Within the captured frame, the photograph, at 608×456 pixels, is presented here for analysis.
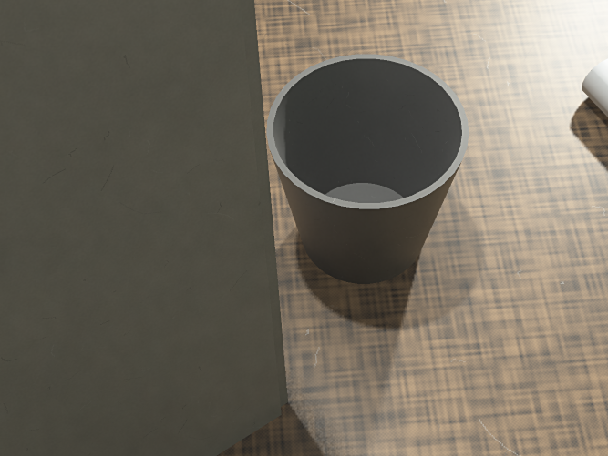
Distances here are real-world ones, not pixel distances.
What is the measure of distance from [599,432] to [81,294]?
0.865 ft

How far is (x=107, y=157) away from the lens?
274 millimetres

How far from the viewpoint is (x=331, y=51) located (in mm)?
603

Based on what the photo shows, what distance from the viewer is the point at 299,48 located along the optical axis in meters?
0.604

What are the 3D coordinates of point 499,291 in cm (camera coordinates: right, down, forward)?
(9.7, 3.2, 50.6)

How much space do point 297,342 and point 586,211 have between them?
0.555ft

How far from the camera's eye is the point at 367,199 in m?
0.535

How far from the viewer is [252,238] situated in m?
0.346

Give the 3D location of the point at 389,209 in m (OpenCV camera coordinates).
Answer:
(0.037, -0.008, 0.436)

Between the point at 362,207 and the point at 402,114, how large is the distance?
3.36 inches

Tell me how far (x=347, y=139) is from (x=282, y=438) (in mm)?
155

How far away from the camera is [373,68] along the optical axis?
1.601 feet

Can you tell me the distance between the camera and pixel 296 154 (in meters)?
0.499

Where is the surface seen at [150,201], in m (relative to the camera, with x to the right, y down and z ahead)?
(-0.045, -0.008, 0.298)

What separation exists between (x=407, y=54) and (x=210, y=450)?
270 mm

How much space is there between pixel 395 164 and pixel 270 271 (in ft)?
0.549

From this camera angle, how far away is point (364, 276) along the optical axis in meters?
0.501

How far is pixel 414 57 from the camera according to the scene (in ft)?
1.962
